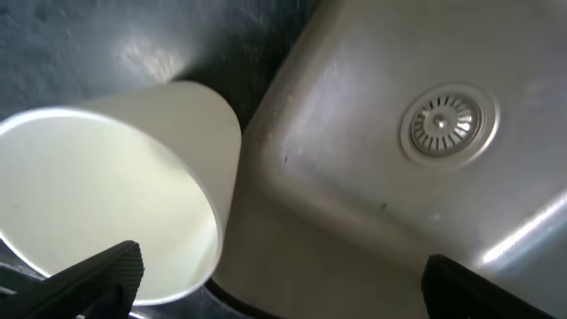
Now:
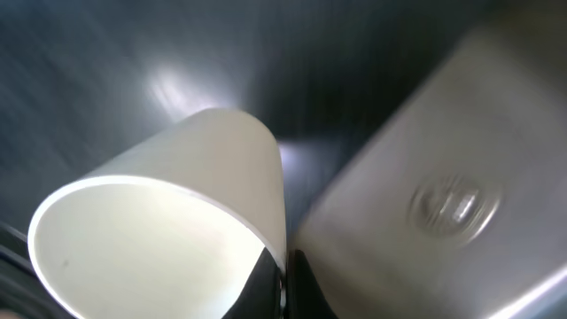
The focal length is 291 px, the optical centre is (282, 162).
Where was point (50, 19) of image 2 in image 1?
out of view
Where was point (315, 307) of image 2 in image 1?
on the gripper
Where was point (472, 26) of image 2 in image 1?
out of view
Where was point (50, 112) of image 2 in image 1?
out of view
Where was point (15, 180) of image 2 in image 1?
out of view
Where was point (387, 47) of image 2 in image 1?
out of view
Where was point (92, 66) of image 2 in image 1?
out of view
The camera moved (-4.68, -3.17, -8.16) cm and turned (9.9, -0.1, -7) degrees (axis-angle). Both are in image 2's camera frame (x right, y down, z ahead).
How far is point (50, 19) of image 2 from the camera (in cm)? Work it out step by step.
Match in image 1: out of view, so can't triangulate
Estimated depth ≈ 21.8 cm
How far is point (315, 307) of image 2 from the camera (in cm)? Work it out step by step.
Match in image 1: it moves with the camera, so can't triangulate
Estimated depth ≈ 6.4 cm
